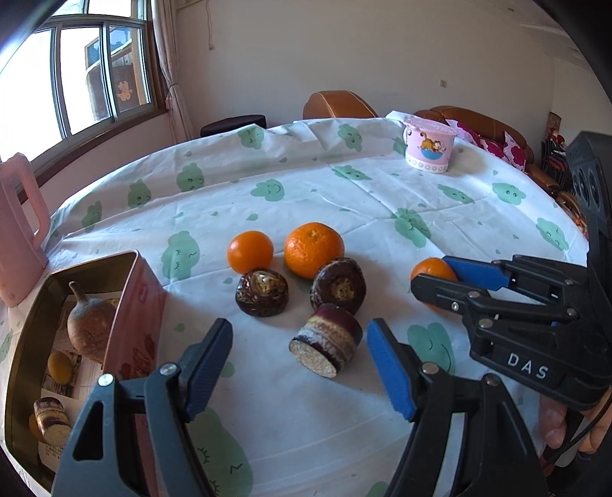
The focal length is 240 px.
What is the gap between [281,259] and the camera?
19.9 cm

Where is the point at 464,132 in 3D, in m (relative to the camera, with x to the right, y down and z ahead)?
(1.563, -1.220, 1.550)

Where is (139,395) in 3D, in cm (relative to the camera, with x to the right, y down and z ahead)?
(-5.7, 4.8, 5.9)

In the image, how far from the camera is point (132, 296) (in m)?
0.125

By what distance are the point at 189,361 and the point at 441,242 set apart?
9.21 inches

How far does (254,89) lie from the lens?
181.9 centimetres

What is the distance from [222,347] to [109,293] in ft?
0.558

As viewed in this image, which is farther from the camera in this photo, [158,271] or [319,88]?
[319,88]

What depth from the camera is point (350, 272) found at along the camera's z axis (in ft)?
0.490

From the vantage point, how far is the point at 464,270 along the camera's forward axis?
0.452 ft

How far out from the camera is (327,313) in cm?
12.5

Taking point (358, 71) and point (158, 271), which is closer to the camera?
point (158, 271)

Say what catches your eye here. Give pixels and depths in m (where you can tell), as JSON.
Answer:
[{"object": "tin", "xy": [132, 329], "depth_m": 0.117}, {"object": "brown stemmed fruit", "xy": [90, 323]}]

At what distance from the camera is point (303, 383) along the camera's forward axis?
123mm

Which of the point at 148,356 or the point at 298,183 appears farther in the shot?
the point at 298,183

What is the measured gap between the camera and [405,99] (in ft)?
6.207

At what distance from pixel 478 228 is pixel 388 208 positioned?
0.124m

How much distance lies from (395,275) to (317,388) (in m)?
0.109
